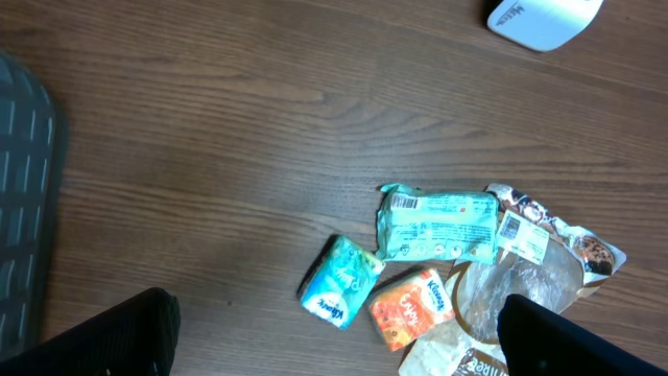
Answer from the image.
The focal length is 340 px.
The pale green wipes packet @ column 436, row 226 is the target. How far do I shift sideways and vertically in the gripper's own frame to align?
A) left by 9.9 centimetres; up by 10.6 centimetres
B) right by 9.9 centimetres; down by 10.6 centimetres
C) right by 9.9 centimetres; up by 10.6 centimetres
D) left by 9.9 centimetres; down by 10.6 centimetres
B)
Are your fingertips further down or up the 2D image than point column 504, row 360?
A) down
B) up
B)
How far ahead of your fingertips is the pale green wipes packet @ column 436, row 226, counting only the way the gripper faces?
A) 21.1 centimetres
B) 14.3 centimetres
A)
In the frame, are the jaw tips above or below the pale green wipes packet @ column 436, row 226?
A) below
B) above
A)
